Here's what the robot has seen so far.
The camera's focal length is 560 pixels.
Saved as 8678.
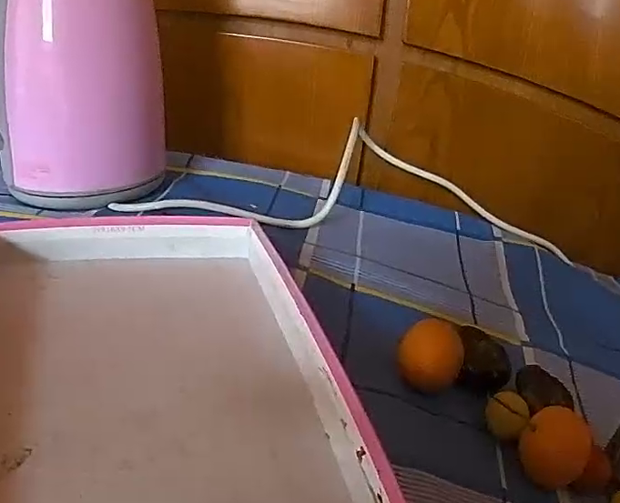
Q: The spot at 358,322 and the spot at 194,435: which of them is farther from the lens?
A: spot at 358,322
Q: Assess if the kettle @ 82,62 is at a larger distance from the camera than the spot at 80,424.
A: Yes.
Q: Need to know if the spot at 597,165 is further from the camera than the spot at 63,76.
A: Yes.
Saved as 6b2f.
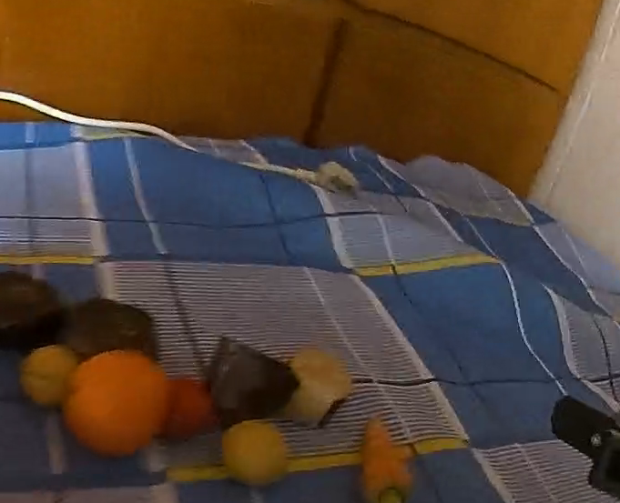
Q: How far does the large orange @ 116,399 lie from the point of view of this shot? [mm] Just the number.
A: 188
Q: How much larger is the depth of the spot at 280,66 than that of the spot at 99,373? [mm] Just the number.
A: 350
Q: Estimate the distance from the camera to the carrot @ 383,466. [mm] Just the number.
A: 225
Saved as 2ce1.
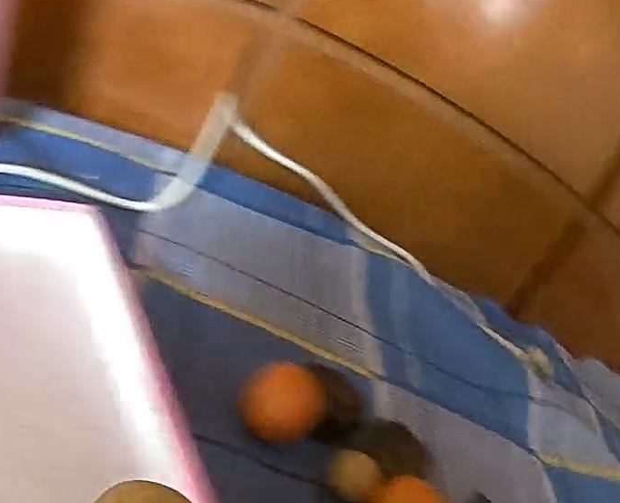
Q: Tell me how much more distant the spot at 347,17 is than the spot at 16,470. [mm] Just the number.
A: 306
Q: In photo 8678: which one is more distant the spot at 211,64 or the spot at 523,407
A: spot at 211,64
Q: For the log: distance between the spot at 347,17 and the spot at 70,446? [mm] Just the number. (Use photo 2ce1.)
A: 425
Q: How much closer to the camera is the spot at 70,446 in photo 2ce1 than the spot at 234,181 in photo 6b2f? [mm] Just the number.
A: 221
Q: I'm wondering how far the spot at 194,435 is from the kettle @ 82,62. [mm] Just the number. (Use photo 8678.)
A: 298
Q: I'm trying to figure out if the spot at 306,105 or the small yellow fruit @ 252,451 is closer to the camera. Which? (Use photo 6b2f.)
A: small yellow fruit @ 252,451
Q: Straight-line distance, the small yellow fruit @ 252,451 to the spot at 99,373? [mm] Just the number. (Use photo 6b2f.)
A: 67
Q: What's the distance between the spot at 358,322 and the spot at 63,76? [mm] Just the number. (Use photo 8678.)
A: 275
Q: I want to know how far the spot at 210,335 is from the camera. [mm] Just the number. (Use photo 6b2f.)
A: 286
